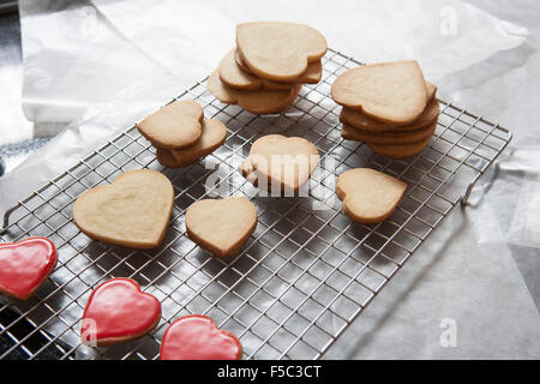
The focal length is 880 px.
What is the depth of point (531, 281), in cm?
70.4
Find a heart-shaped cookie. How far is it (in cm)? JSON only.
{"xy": [127, 210], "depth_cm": 70.3}
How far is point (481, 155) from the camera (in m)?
0.79
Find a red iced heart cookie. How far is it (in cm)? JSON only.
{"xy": [198, 341], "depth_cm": 63.3}
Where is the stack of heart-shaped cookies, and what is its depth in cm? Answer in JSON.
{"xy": [268, 66], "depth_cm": 77.3}
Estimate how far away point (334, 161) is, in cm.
77.9
